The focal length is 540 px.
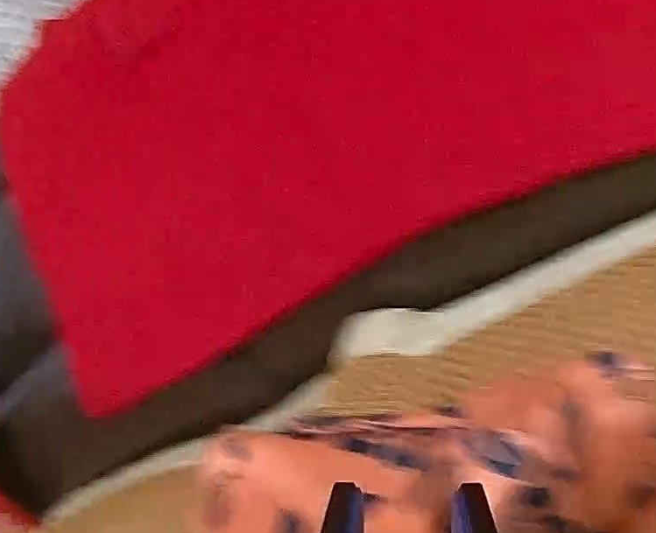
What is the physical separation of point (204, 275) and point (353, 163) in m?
0.18

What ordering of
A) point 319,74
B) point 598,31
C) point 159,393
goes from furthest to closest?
point 159,393 > point 319,74 > point 598,31

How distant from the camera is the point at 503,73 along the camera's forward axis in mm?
378

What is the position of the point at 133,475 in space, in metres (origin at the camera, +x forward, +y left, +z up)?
(0.496, 0.205, -0.205)

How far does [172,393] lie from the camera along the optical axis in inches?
21.50

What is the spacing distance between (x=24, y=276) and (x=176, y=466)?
1.270 feet

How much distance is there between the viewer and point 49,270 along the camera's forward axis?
59.5cm

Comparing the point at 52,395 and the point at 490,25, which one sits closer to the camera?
the point at 490,25

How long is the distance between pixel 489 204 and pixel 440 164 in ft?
0.16

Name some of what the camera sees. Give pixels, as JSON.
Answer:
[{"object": "garment", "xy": [432, 456]}]

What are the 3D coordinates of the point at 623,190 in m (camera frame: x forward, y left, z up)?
(0.348, -0.211, 0.062)

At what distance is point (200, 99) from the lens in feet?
1.61

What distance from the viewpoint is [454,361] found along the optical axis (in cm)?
32.0

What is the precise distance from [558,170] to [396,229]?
0.13 metres

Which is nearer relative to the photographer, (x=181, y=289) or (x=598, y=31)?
(x=598, y=31)

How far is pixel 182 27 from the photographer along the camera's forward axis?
1.629ft

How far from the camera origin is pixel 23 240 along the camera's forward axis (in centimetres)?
63.9

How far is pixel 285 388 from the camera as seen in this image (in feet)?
1.64
